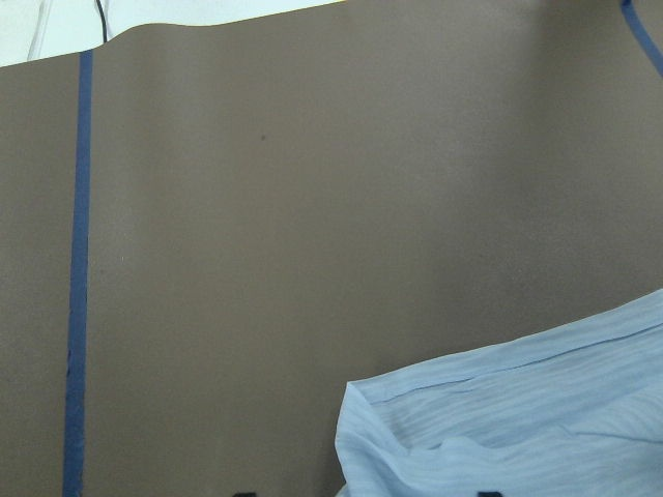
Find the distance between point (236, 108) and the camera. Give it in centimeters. 33.4 centimeters
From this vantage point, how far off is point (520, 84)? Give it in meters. 0.329 meters
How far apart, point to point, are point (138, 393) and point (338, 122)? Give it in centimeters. 20.6 centimeters
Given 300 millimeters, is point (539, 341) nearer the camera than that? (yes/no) Yes
